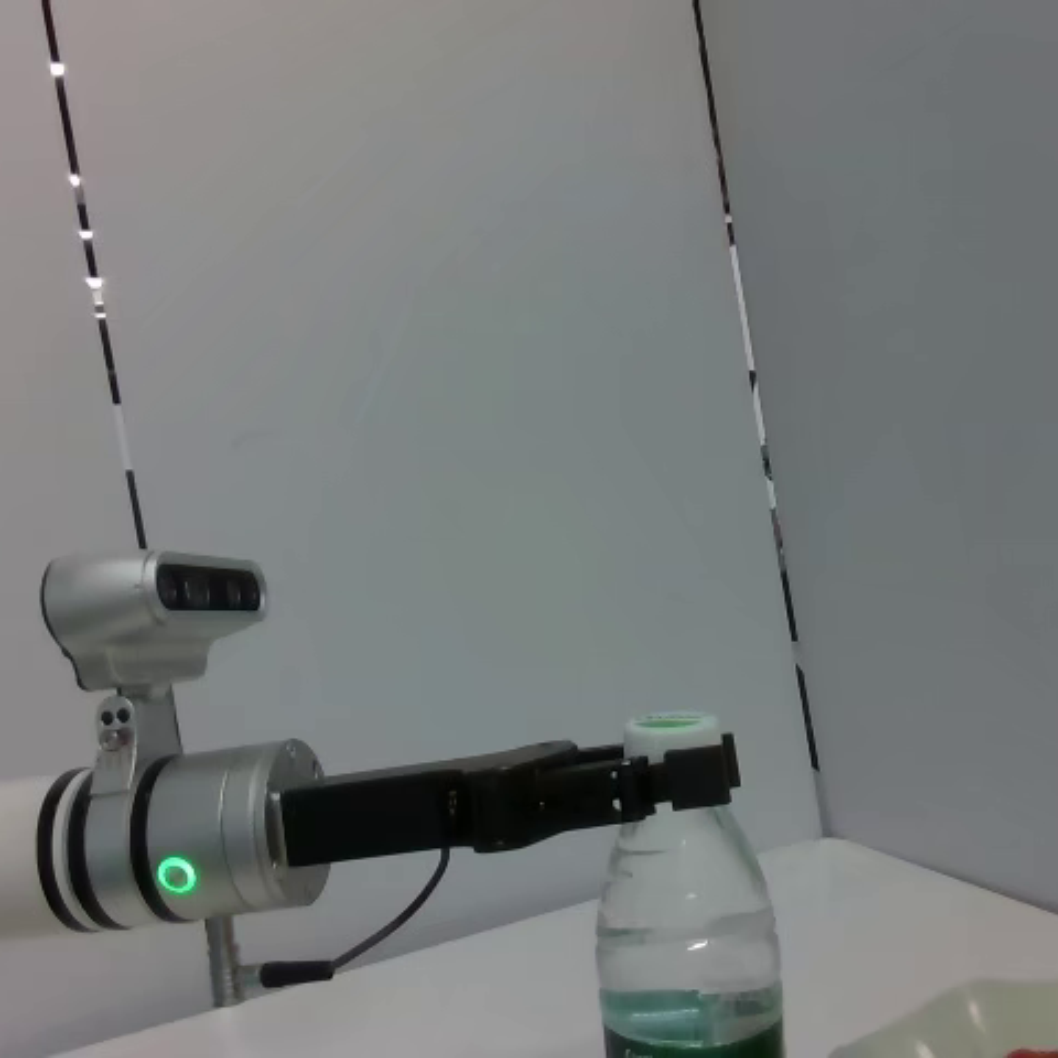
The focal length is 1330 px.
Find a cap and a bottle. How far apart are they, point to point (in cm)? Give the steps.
Cap: at (657, 732), depth: about 44.1 cm
Bottle: at (686, 931), depth: about 42.4 cm
Difference in the image plane: about 6.1 cm
Depth difference = 44.1 - 42.4 = 1.7 cm
Straight-line distance = sqrt(difference in the image plane^2 + depth difference^2) = sqrt(6.1^2 + 1.7^2) = 6.3 cm
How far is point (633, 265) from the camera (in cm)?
88.8
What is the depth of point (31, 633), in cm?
75.9
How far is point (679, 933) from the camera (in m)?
0.424
